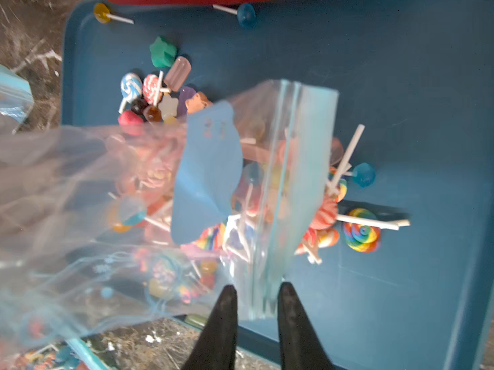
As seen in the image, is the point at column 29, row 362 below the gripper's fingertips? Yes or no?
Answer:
Yes.
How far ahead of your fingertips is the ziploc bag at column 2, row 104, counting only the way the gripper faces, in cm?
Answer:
21.6 centimetres.
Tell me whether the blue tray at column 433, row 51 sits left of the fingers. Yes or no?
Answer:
No.
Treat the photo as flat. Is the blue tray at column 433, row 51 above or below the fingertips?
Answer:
Above.
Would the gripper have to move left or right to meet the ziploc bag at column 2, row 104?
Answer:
Left.
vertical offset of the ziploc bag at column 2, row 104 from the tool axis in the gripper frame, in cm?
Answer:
Up by 2.9 centimetres.
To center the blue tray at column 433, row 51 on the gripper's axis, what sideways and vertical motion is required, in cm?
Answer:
Right by 10.7 centimetres and up by 8.6 centimetres.
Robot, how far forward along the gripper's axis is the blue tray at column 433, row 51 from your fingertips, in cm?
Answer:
9.1 centimetres.
